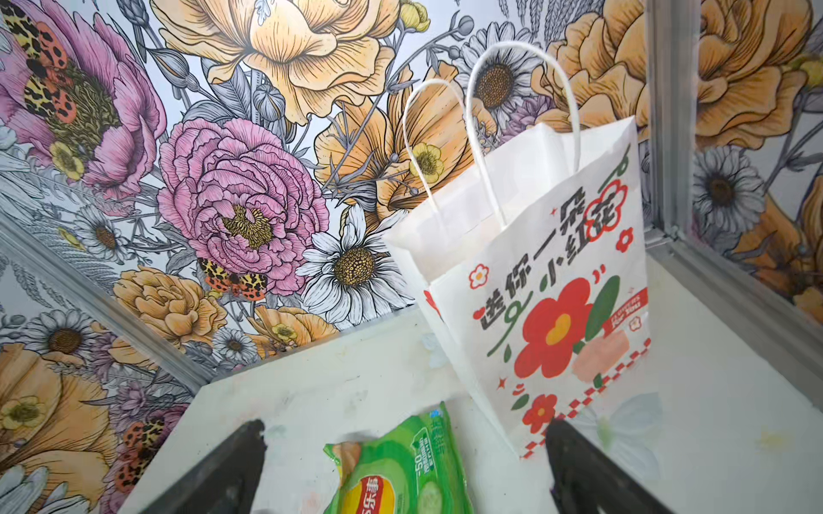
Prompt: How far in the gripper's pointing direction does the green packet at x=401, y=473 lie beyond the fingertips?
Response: about 15.5 centimeters

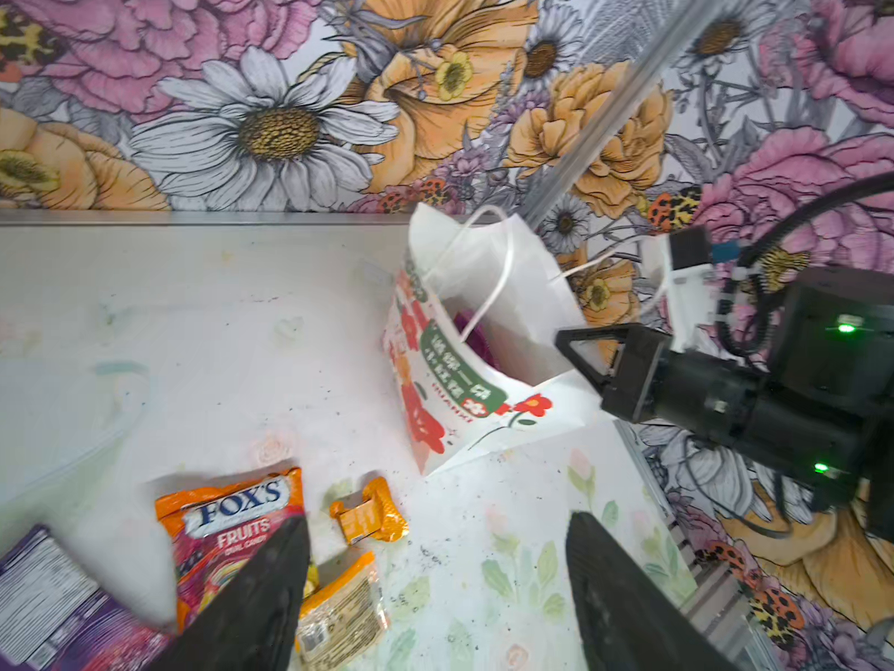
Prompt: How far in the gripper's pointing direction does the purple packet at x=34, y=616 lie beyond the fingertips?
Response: about 10.9 centimeters

